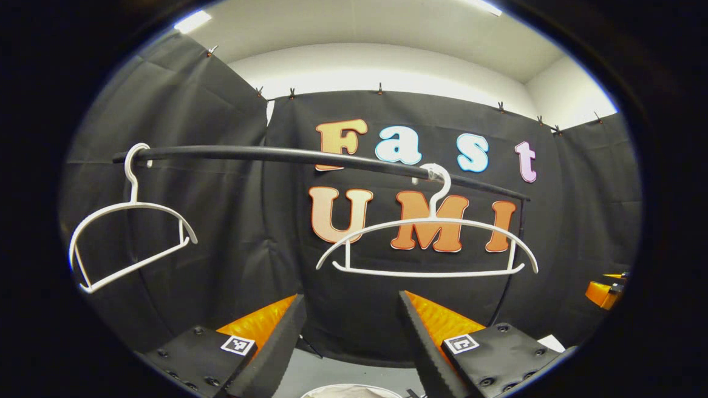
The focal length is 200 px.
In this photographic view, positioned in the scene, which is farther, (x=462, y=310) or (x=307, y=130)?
(x=307, y=130)

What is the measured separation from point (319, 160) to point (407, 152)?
860mm

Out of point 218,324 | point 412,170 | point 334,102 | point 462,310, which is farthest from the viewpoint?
point 334,102

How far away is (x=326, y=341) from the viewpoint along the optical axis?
999mm

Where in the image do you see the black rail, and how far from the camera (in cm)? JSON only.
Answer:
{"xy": [303, 155], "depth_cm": 21.2}

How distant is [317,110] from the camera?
1.133 m

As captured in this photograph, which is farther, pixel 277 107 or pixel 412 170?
pixel 277 107

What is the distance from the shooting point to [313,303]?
100.4 cm

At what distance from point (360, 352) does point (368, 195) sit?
4.075ft

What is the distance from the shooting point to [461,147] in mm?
916

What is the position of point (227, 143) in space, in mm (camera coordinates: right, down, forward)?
(-636, -329, 795)

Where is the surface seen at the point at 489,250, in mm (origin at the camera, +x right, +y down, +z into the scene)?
(748, 308, 848)

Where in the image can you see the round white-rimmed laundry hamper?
(382, 397)

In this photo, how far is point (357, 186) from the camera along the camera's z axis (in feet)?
3.176

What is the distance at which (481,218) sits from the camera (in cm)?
86.2

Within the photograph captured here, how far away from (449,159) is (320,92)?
0.968 m

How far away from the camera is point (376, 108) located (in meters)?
1.072

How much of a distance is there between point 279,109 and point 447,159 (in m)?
1.134

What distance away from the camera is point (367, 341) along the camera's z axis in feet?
3.088
